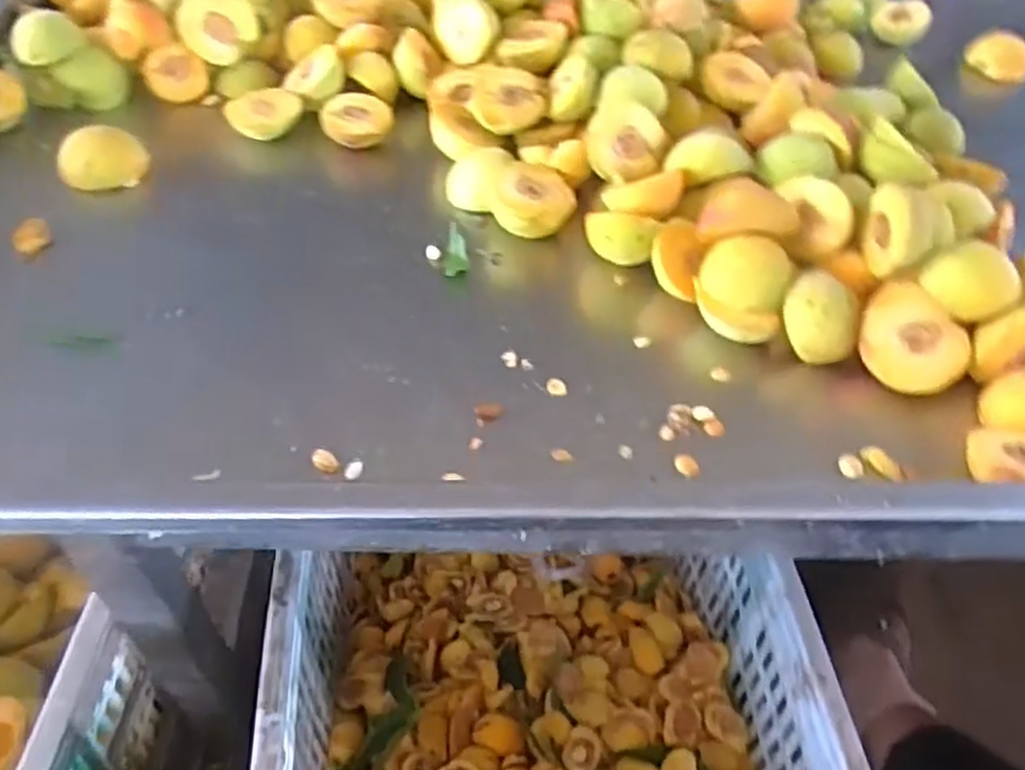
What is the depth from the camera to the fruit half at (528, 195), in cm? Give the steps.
Edge pixels: (489, 200), (577, 200)
Real size across the view ≈ 6.8 cm
Apparent size = 577 − 489 = 88 px
Focal length ≈ 790 px
Depth = focal length × real size / apparent size = 790 × 6.8 / 88 = 61.0 cm
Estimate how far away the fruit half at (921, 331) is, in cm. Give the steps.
Edge pixels: (912, 281), (912, 395)
Real size across the view ≈ 7.6 cm
Apparent size = 395 − 281 = 114 px
Depth = focal length × real size / apparent size = 790 × 7.6 / 114 = 52.7 cm
